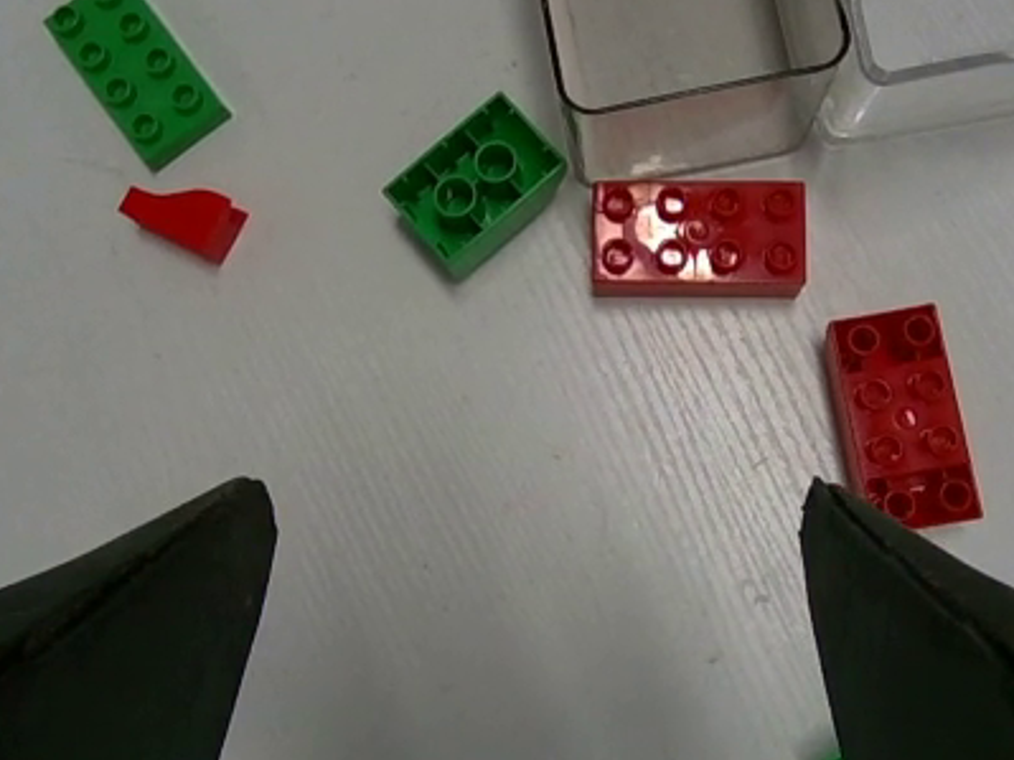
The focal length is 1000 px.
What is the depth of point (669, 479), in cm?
30.5
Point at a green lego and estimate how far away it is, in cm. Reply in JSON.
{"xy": [110, 31], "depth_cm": 33.0}
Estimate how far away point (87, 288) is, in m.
0.32
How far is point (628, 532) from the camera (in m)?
0.30
